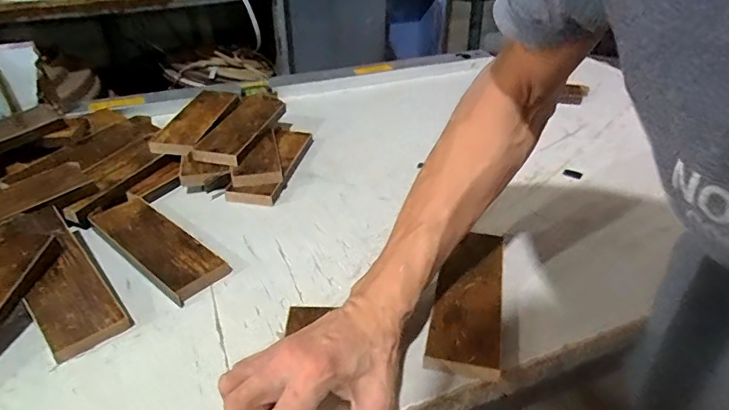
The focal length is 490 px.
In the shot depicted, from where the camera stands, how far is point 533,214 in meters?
0.571

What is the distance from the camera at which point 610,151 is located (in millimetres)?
680

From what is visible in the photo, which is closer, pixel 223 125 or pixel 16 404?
pixel 16 404

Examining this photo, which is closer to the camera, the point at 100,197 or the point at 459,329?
the point at 459,329

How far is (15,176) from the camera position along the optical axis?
1.843 feet

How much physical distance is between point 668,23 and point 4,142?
67.7 cm

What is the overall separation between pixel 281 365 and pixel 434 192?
0.174m

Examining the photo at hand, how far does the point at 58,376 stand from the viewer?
0.382 metres

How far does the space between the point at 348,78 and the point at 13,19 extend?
1505 mm

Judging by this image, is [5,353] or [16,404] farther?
[5,353]

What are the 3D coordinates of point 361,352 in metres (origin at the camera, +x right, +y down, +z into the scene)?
(-0.002, 0.100, 0.329)

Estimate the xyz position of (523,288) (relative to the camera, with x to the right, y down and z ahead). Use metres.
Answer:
(0.158, 0.083, 0.482)

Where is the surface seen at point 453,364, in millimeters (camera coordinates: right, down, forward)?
(69, 124, 376)

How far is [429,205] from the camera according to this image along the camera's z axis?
1.263ft

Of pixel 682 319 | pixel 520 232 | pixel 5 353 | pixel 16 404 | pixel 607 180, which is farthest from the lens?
pixel 607 180

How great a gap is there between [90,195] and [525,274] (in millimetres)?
477

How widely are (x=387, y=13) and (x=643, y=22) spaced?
236.6 cm

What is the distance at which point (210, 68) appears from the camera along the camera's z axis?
204.6 centimetres

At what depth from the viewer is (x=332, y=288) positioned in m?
0.464

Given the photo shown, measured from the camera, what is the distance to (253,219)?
22.05 inches

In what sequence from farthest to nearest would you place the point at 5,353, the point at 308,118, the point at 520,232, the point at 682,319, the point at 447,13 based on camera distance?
the point at 447,13 → the point at 308,118 → the point at 520,232 → the point at 5,353 → the point at 682,319

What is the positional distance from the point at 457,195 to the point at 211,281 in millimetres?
247

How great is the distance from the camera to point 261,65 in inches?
84.71
